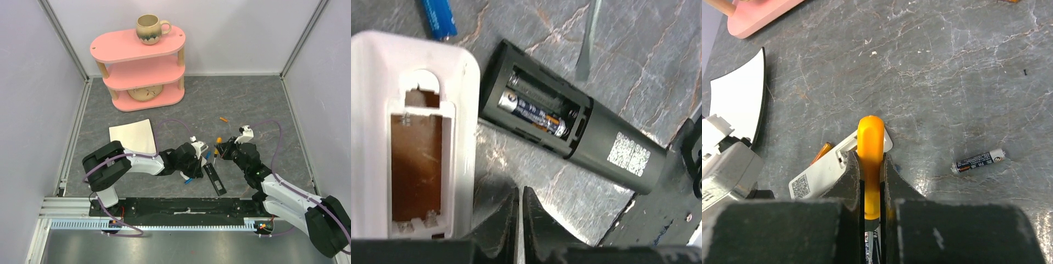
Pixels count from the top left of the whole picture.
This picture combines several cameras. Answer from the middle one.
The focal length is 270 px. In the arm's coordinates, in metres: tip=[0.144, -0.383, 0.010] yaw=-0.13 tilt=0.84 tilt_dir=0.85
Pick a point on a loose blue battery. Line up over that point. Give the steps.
Loose blue battery: at (437, 15)
Going straight down, the gripper lands at: (519, 194)
Offset right in the picture ≈ -0.040 m
Offset up in the picture ≈ 0.083 m
Picture right, in the arm's axes = (cos(yaw), sin(yaw)) = (cos(-0.13), sin(-0.13)) = (0.992, -0.130)
Picture up, in the arm's axes = (-sin(yaw), cos(yaw)) = (0.130, 0.992)
Move = offset right * picture right + offset up * picture up = -0.040 * (0.992, -0.130) + 0.083 * (0.130, 0.992) = (-0.029, 0.088) m
Target = tip + move = (0.144, -0.383) + (-0.029, 0.088) = (0.115, -0.295) m
Distance to move = sqrt((-0.029)^2 + 0.088^2) = 0.093 m
Lined up before moving (within 0.02 m)? 0.093 >= 0.02, so no
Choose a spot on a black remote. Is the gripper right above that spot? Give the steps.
Black remote: at (574, 124)
Going straight down, the gripper lands at: (519, 194)
Offset right in the picture ≈ 0.029 m
Offset up in the picture ≈ 0.038 m
Picture right, in the arm's axes = (cos(yaw), sin(yaw)) = (cos(-0.13), sin(-0.13)) = (0.992, -0.130)
Picture up, in the arm's axes = (-sin(yaw), cos(yaw)) = (0.130, 0.992)
Move = offset right * picture right + offset up * picture up = 0.029 * (0.992, -0.130) + 0.038 * (0.130, 0.992) = (0.034, 0.034) m
Target = tip + move = (0.144, -0.383) + (0.034, 0.034) = (0.178, -0.349) m
Distance to move = sqrt(0.034^2 + 0.034^2) = 0.048 m
Lined up (within 0.02 m)? 0.048 >= 0.02, so no
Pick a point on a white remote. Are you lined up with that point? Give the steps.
White remote: at (409, 152)
Going straight down, the gripper lands at: (519, 194)
Offset right in the picture ≈ -0.055 m
Offset up in the picture ≈ 0.031 m
Picture right, in the arm's axes = (cos(yaw), sin(yaw)) = (cos(-0.13), sin(-0.13)) = (0.992, -0.130)
Picture up, in the arm's axes = (-sin(yaw), cos(yaw)) = (0.130, 0.992)
Move = offset right * picture right + offset up * picture up = -0.055 * (0.992, -0.130) + 0.031 * (0.130, 0.992) = (-0.051, 0.038) m
Target = tip + move = (0.144, -0.383) + (-0.051, 0.038) = (0.093, -0.345) m
Distance to move = sqrt((-0.051)^2 + 0.038^2) = 0.064 m
Lined up (within 0.02 m)? 0.064 >= 0.02, so no
